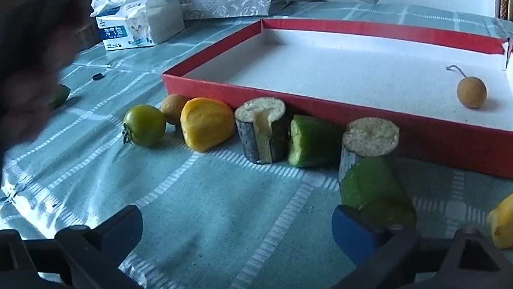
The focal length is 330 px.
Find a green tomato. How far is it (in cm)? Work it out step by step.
Pixel: (144, 122)
Opposite edges: (123, 121), (165, 129)
Apparent span = sqrt((165 - 123)^2 + (129 - 121)^2) = 43 px
Actual span: about 3.5 cm
Distance = focal length * actual span / apparent span = 330 * 3.5 / 43 = 26.9 cm
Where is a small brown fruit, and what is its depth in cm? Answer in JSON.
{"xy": [470, 88], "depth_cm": 21.2}
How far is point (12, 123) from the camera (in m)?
0.11
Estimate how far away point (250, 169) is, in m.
0.22
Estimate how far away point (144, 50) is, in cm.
50.0
